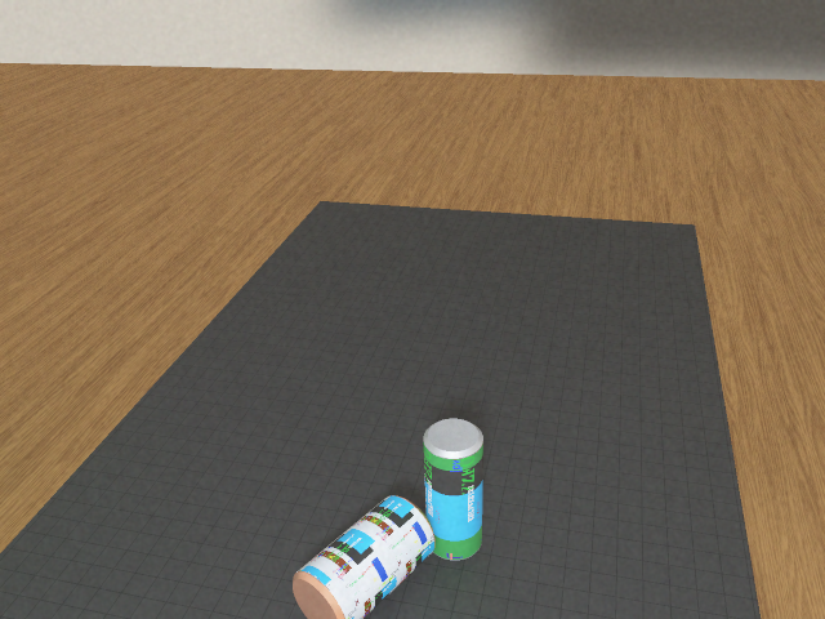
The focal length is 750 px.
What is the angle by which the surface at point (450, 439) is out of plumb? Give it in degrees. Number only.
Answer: 90
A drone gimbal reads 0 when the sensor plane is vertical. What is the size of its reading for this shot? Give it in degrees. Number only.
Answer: 31
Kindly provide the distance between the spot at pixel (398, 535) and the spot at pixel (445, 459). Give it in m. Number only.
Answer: 0.08
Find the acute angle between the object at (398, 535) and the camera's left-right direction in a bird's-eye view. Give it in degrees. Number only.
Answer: 49
